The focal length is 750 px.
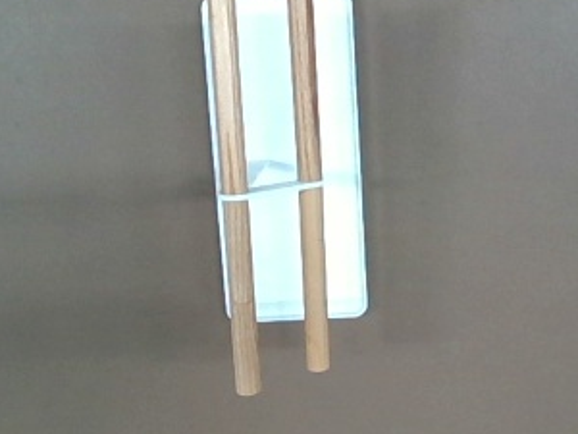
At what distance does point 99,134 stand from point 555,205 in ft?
1.113

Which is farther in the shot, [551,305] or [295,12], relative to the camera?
[551,305]

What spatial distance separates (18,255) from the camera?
0.580 metres

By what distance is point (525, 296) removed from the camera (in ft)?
1.823

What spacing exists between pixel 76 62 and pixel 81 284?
164 mm

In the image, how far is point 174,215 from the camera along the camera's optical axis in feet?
1.852

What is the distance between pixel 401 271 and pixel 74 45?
288 mm

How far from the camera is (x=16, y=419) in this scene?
608 millimetres

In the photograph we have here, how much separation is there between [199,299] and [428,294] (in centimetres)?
17.3

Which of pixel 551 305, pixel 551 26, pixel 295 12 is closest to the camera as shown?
pixel 295 12

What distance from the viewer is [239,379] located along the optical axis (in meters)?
0.446

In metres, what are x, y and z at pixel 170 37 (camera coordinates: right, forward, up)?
(-0.083, 0.538, 0.127)

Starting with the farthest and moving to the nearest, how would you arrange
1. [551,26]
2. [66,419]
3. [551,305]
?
[66,419] > [551,305] > [551,26]

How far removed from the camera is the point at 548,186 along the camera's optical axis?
537 millimetres

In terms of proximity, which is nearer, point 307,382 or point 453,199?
point 453,199

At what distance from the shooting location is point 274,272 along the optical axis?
0.539m

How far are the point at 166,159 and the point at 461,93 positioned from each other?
22.0 centimetres

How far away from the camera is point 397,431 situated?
23.10 inches

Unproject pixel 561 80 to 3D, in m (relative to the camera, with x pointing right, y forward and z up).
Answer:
(0.197, 0.520, 0.099)

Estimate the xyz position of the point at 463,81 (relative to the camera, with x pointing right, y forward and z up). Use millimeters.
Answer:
(126, 527, 97)

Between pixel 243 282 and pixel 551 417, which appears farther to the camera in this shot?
pixel 551 417

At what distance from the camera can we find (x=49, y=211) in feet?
1.875

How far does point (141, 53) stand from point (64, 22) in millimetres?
58
